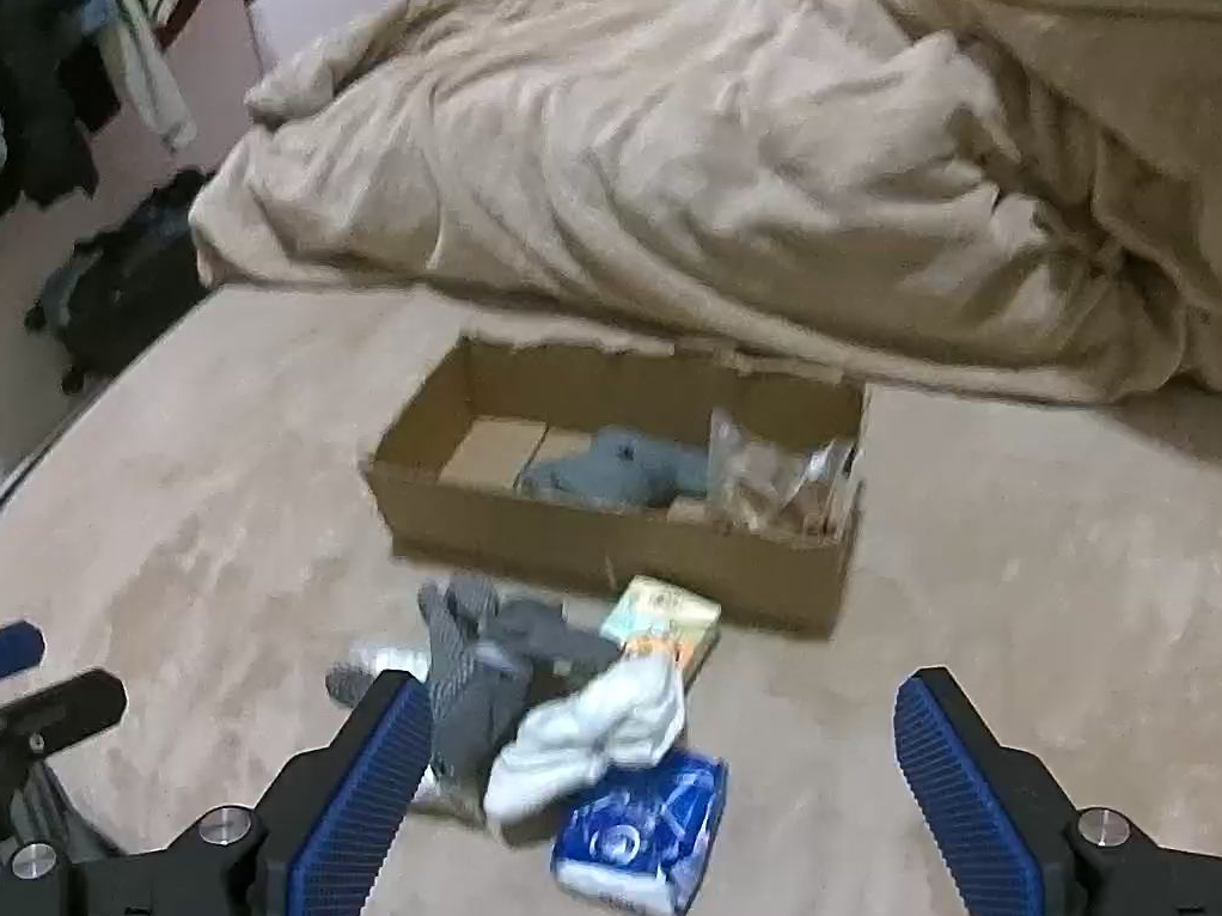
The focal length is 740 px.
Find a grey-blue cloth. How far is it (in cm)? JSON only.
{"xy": [616, 466], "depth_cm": 37.7}
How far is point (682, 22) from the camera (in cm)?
65.8
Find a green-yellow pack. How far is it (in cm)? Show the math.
Location: (667, 622)
Edge pixels: (614, 603), (711, 645)
Apparent size = √((711 - 614)² + (645 - 603)²) = 106 px
Physical size ≈ 4.9 cm
Depth = focal length × physical size / apparent size = 740 × 4.9 / 106 = 34.2 cm
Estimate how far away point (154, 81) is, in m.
1.163
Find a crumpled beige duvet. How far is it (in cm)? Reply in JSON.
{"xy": [914, 172], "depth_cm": 42.3}
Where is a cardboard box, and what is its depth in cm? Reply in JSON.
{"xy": [603, 551], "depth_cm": 35.4}
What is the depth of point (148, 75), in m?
1.147
